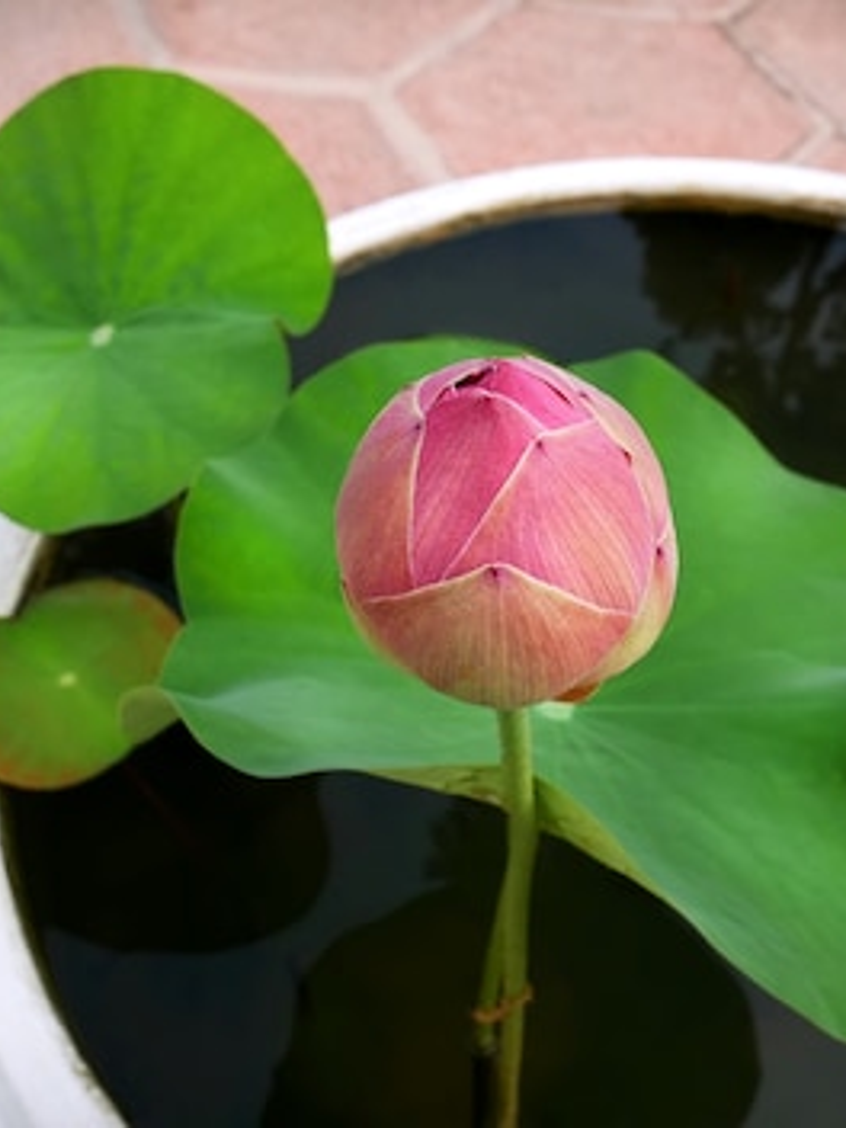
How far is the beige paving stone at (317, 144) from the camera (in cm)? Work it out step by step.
Endpoints: (223, 90), (414, 186)
Real span ~ 16.6 cm
Span in the image = sqrt((414 - 223)**2 + (186 - 90)**2) = 214 px
Focal length ~ 1790 px
Distance = focal length * real span / span in the image = 1790 * 16.6 / 214 = 138.9 cm
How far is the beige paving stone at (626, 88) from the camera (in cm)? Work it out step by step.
Endpoints: (401, 98), (765, 80)
Real span ~ 29.3 cm
Span in the image = sqrt((765 - 401)**2 + (98 - 80)**2) = 364 px
Distance = focal length * real span / span in the image = 1790 * 29.3 / 364 = 144.1 cm
